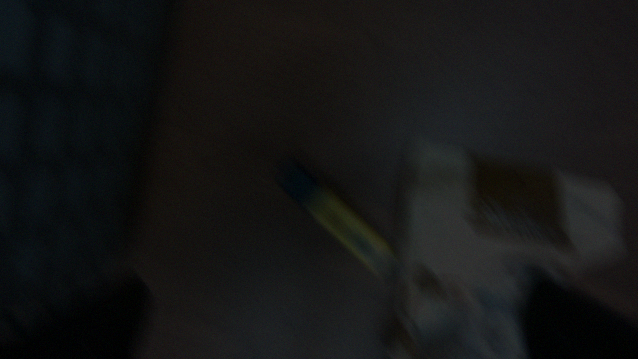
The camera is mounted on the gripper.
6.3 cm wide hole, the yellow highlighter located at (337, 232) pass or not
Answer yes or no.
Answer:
Yes.
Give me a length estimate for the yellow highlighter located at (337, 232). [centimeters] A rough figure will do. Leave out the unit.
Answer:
12
